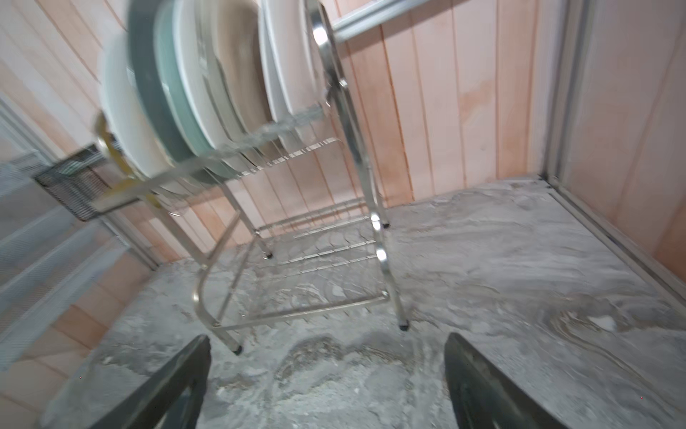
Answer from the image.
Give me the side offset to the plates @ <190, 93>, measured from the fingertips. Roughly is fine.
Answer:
137 mm to the left
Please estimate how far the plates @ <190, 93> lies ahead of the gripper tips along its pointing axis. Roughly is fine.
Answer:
About 193 mm
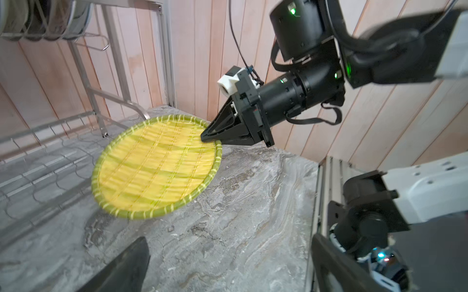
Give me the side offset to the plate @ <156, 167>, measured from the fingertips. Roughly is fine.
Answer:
102 mm to the left
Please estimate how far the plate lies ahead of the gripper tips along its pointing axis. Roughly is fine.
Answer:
About 132 mm
